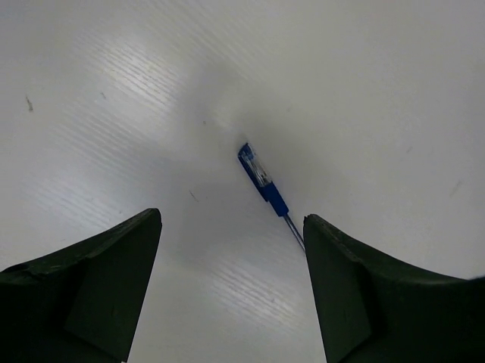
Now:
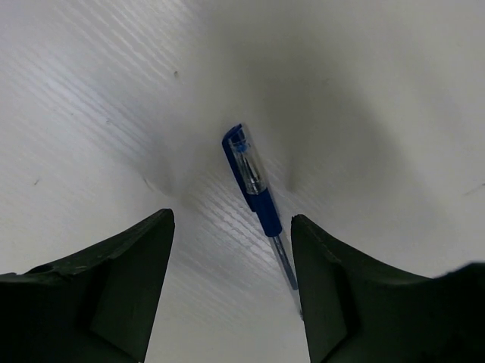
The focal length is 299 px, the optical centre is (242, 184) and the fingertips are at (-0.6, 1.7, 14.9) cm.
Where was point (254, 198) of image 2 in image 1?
[264, 189]
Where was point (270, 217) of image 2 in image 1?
[278, 201]
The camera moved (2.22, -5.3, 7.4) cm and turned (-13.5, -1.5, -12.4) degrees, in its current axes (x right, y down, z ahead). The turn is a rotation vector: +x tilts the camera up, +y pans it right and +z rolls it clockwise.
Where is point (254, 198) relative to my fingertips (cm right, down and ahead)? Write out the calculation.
In image 1: (264, 189)
Lens distortion: small
Without the rotation = (264, 189) rotated by (13.5, 1.5, 12.4) degrees = (279, 124)
Shift in y = 124 - 198 = -74 px
Pixels from centre = 124 - 184 = -60 px
Depth = (focal length * move down - pixels from centre * move ahead) / shift = (299 * (-5.3) - (-60) * 7.4) / (-74) = (-1584.7 - (-444)) / (-74) = -1140.7 / (-74) = 15.4 cm
Right of the camera = (x - centre x) * depth / focal length = (254 - 242) * 15.4 / 299 = 0.6 cm
Down from the camera = (y - centre y) * depth / focal length = (198 - 184) * 15.4 / 299 = 0.7 cm
Offset = (right, down, depth) - fingertips = (0.6, 0.7, 15.4) - (-0.6, 1.7, 14.9) = (1.2, -1.0, 0.5) cm
Between the fingers? maybe
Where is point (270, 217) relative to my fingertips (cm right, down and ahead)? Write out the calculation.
In image 1: (278, 201)
Lens distortion: small
Without the rotation = (278, 201) rotated by (13.5, 1.5, 12.4) degrees = (290, 139)
Shift in y = 139 - 217 = -78 px
Pixels from centre = 139 - 184 = -45 px
Depth = (focal length * move down - pixels from centre * move ahead) / shift = (299 * (-5.3) - (-45) * 7.4) / (-78) = (-1584.7 - (-333)) / (-78) = -1251.7 / (-78) = 16.0 cm
Right of the camera = (x - centre x) * depth / focal length = (270 - 242) * 16.0 / 299 = 1.5 cm
Down from the camera = (y - centre y) * depth / focal length = (217 - 184) * 16.0 / 299 = 1.8 cm
Offset = (right, down, depth) - fingertips = (1.5, 1.8, 16.0) - (-0.6, 1.7, 14.9) = (2.1, 0.1, 1.1) cm
Between the fingers? maybe
